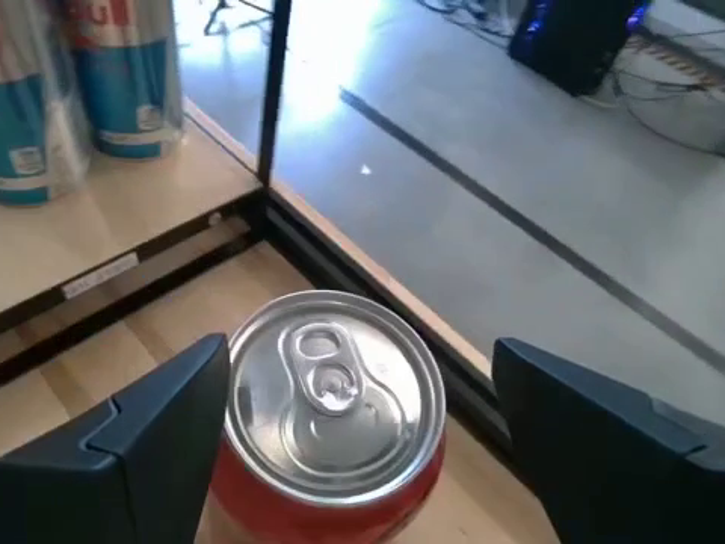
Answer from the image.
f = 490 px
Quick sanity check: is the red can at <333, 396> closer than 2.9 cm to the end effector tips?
yes
